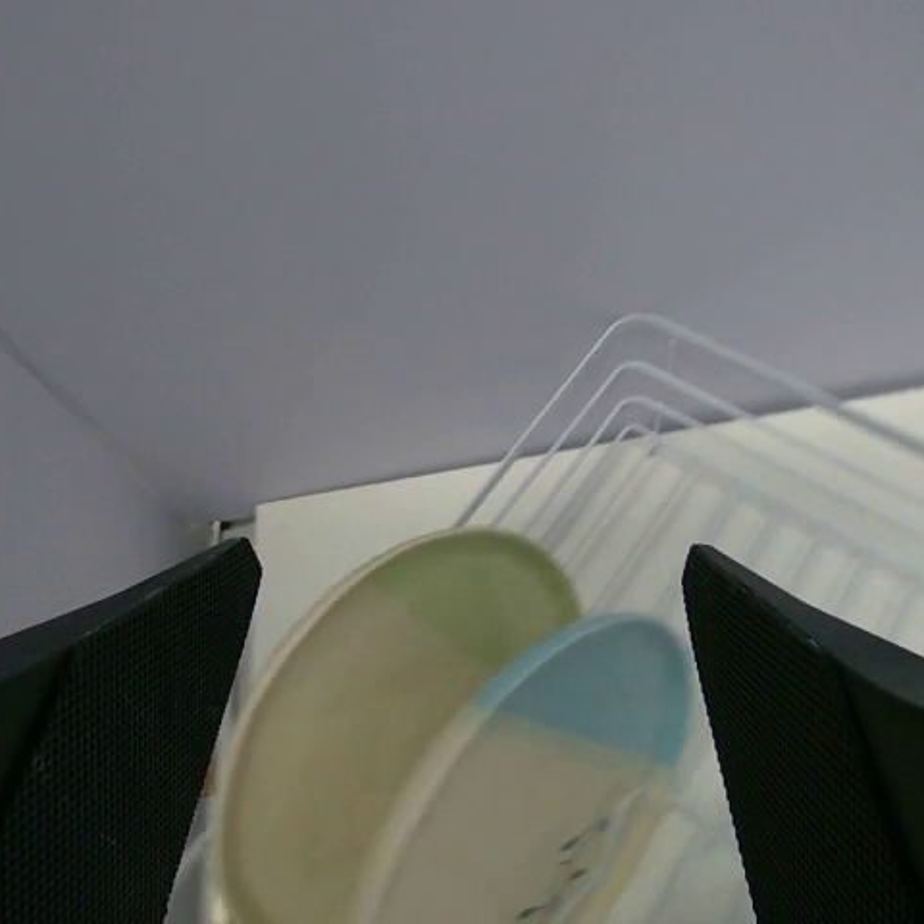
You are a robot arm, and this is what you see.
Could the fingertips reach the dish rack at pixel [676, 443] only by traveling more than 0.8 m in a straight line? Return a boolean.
false

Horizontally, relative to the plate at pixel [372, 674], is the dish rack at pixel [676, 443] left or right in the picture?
right

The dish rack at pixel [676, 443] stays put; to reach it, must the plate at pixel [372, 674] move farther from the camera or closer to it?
farther

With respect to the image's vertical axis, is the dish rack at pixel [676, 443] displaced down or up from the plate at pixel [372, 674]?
up

